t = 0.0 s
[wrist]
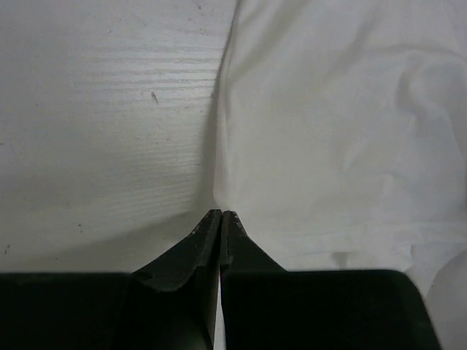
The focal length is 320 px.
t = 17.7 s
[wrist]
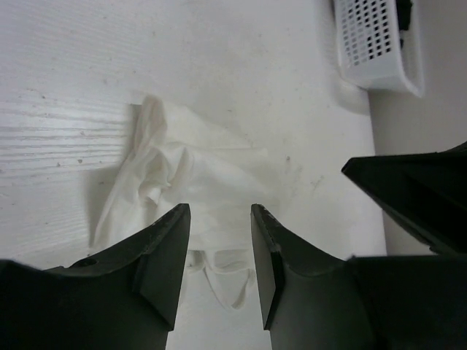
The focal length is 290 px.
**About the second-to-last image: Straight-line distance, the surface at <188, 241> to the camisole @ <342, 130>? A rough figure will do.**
The distance separating the surface at <188, 241> and the camisole @ <342, 130> is roughly 140 mm.

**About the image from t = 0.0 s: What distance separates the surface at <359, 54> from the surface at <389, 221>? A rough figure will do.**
The surface at <389, 221> lies at a distance from the surface at <359, 54> of about 117 mm.

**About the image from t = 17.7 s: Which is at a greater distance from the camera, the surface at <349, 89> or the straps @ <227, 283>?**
When the surface at <349, 89> and the straps @ <227, 283> are compared by camera distance, the farther is the surface at <349, 89>.

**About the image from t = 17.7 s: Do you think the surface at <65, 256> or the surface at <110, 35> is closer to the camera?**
Of the surface at <65, 256> and the surface at <110, 35>, the shallower in depth is the surface at <65, 256>.

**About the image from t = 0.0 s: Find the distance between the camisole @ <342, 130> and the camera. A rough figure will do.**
The camisole @ <342, 130> has a depth from the camera of 202 mm.

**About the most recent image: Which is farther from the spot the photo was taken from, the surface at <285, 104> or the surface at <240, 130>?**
Between the surface at <285, 104> and the surface at <240, 130>, the object deeper in the scene is the surface at <285, 104>.

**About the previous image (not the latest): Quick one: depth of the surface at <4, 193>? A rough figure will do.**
The distance between the lens and the surface at <4, 193> is 130 mm.

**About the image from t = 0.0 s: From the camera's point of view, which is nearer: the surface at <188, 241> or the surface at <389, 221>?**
Of the surface at <188, 241> and the surface at <389, 221>, the camera is closer to the surface at <188, 241>.

